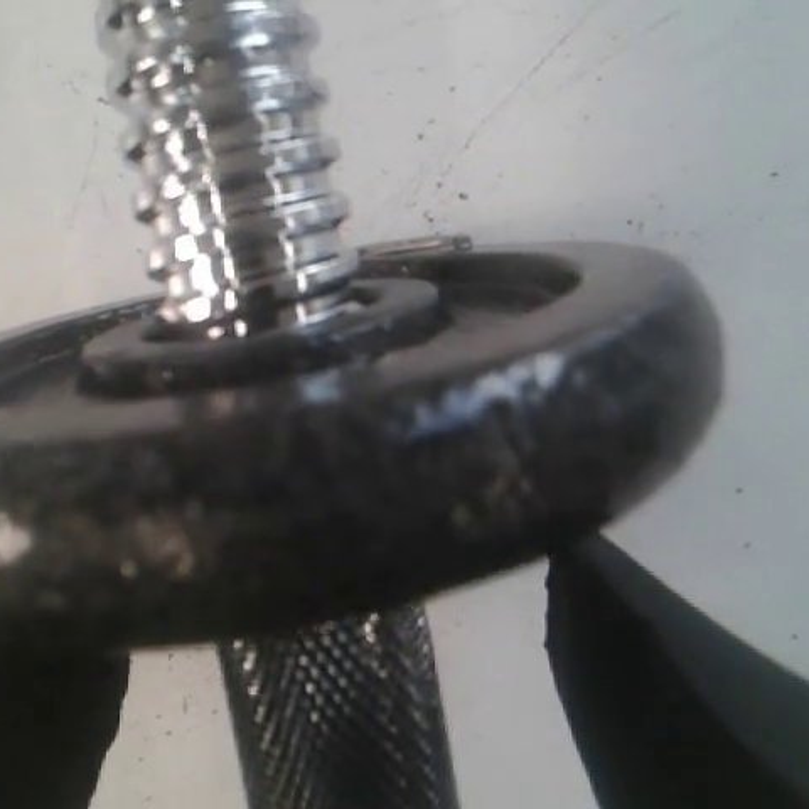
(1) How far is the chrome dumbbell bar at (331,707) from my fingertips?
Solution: 3.1 cm
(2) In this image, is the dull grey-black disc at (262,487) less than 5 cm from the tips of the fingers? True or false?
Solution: False
